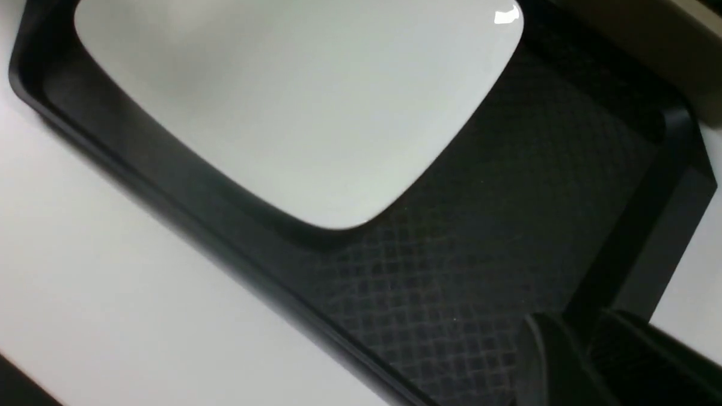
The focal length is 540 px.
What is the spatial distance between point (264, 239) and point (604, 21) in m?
0.292

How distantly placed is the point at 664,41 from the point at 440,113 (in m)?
0.164

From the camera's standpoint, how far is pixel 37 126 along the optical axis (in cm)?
34.9

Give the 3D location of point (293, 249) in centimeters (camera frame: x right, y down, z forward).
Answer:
(-4.2, 2.9, 34.1)

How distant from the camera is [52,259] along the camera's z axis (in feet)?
1.059

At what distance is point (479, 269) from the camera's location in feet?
1.159

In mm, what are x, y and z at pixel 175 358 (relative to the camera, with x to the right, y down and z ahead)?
(-104, 88, 312)

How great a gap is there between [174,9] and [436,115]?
0.628ft

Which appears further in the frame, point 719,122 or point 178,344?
point 719,122

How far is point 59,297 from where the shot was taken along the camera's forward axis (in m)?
0.316

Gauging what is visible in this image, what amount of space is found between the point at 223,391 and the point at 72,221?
0.443ft

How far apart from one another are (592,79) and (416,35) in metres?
0.144

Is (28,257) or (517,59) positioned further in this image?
(517,59)

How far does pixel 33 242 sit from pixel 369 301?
199 millimetres

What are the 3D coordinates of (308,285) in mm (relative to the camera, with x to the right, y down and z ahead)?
(-32, 51, 334)

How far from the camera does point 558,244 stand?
1.204ft

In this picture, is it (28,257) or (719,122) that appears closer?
(28,257)

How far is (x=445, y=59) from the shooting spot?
38.1 centimetres

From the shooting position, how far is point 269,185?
34.0cm

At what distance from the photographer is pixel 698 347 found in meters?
0.361

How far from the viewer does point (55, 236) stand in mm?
327
